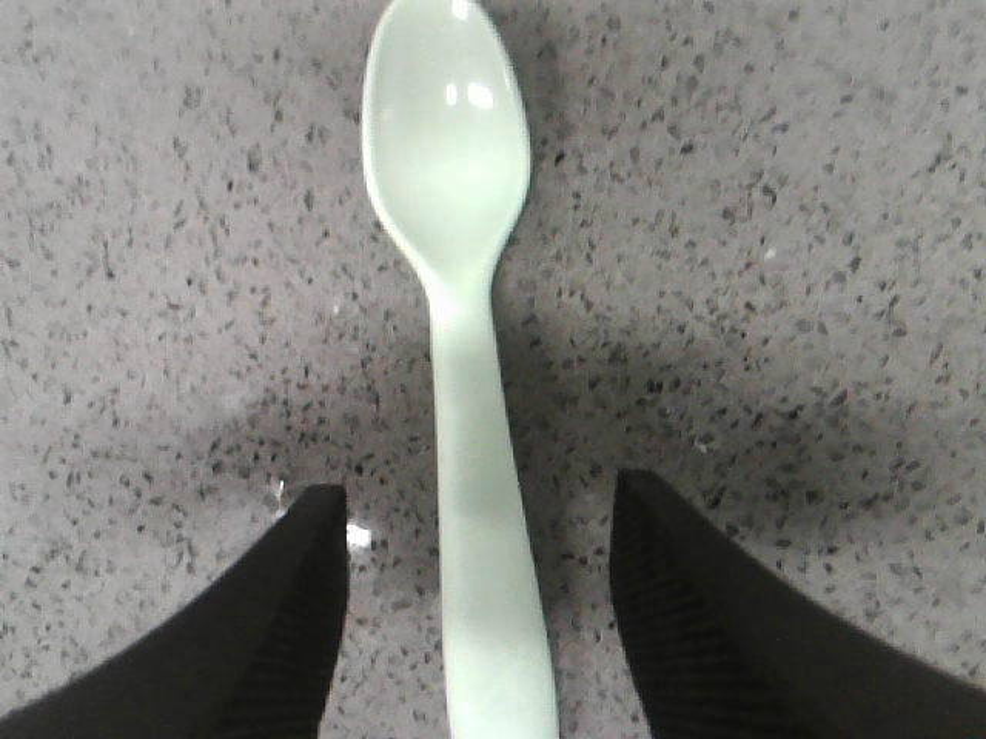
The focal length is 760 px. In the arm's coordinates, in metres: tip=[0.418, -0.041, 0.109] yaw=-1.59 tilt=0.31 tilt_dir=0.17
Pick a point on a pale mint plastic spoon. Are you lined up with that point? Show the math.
Pale mint plastic spoon: at (447, 150)
Spot straight below the gripper: (484, 482)
Error right in the image ≈ -0.008 m
Error up in the image ≈ 0.066 m
Image right, in the arm's axes = (cos(yaw), sin(yaw)) = (cos(-1.59), sin(-1.59)) = (-0.019, -1.000)
Image up, in the arm's axes = (-sin(yaw), cos(yaw)) = (1.000, -0.019)
Move = error right * image right + error up * image up = -0.008 * (-0.019, -1.000) + 0.066 * (1.000, -0.019) = (0.066, 0.007) m
New position = tip + move = (0.418, -0.041) + (0.066, 0.007) = (0.484, -0.034) m
Length of the move = sqrt(0.066^2 + 0.007^2) = 0.066 m
Lined up (within 0.02 m)? 0.066 >= 0.02, so no
